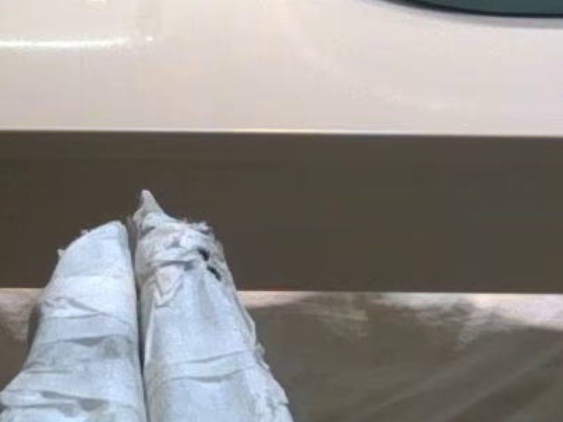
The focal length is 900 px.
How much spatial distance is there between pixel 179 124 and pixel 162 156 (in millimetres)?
16

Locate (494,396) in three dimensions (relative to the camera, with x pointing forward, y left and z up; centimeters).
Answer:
(70.4, -15.1, -13.8)

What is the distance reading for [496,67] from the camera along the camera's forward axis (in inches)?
19.01

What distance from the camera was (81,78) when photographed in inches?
16.60

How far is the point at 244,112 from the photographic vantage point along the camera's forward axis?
0.413 metres

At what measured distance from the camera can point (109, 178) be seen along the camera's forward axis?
400mm

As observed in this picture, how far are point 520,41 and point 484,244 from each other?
11.4 cm

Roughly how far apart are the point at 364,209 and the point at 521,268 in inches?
3.74

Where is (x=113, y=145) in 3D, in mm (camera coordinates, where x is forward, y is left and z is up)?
(391, 74, 29)

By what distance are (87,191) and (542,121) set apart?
20.5 centimetres

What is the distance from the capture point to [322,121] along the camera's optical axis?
415 mm

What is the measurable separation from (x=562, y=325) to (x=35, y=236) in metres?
0.409

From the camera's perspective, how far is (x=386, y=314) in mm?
653

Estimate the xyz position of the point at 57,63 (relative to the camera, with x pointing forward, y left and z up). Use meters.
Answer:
(0.429, 0.108, 0.072)

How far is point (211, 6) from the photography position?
1.648 ft

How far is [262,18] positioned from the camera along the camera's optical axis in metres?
0.499

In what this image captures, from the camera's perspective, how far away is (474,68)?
47.7 cm
